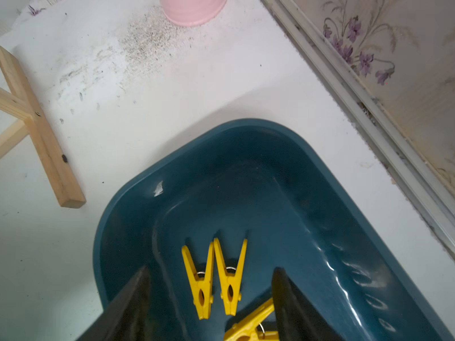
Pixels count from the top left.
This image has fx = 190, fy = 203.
From the wrist cam's point of view, where is the yellow clothespin at pixel (200,284) relative to the gripper's aim, horizontally and vertically? No need to be exact.
Move 0.01 m to the left and 0.07 m down to align with the yellow clothespin at pixel (200,284).

The dark blue bin at pixel (247,183), relative to the gripper: left side or right side?
The dark blue bin at pixel (247,183)? right.

what is distance of the yellow clothespin at pixel (200,284) to the camera
No need to be exact.
I'd say 0.16 m.

